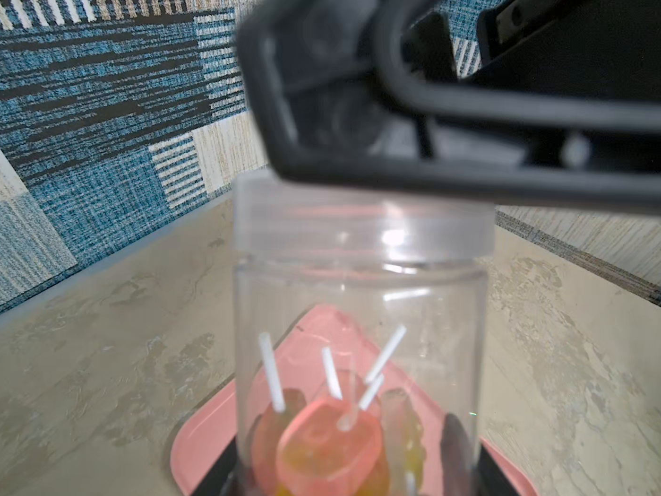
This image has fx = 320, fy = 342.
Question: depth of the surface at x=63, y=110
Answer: 39.1 cm

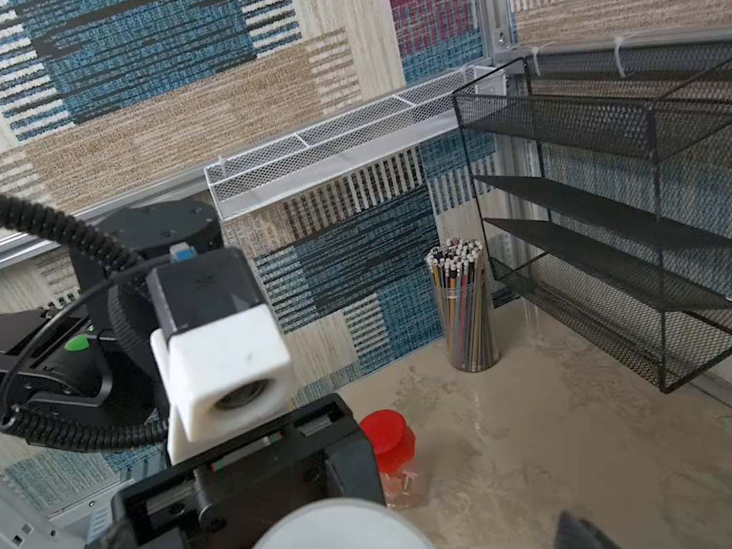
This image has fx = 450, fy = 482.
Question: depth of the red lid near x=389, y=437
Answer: 52.3 cm

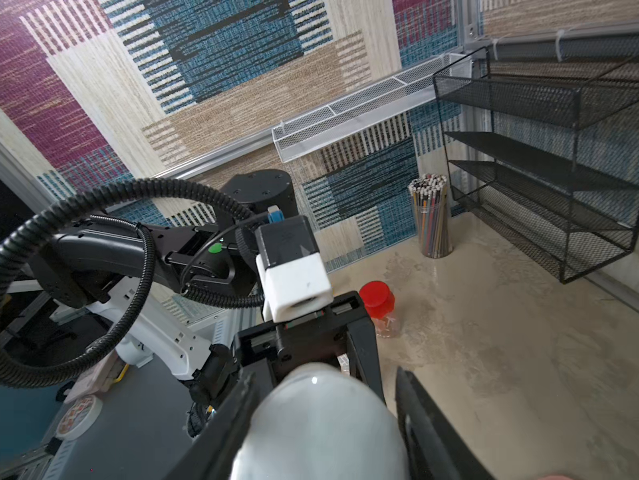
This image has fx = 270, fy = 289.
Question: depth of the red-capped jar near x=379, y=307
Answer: 51.3 cm

